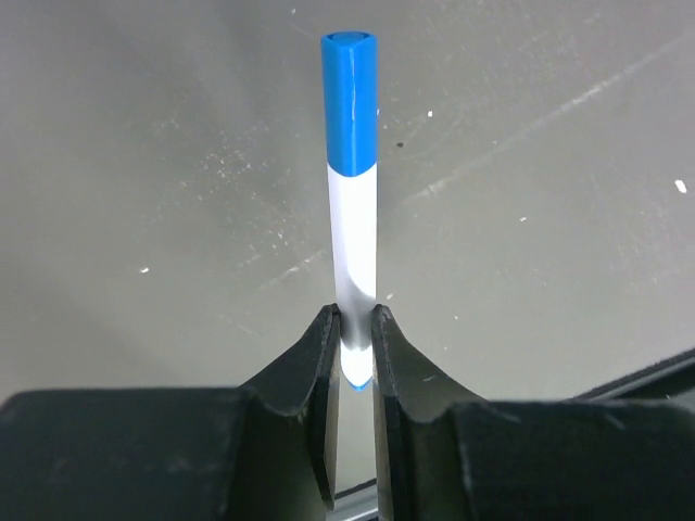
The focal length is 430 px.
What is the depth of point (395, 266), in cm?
20.8
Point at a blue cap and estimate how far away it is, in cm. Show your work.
Pixel: (349, 53)
Edges: (349, 32), (349, 176)
Apparent span = 176 - 32 = 144 px
Physical span: about 3.1 cm
Depth = focal length * physical span / apparent span = 430 * 3.1 / 144 = 9.3 cm
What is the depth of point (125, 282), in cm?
20.5
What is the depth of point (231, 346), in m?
0.233
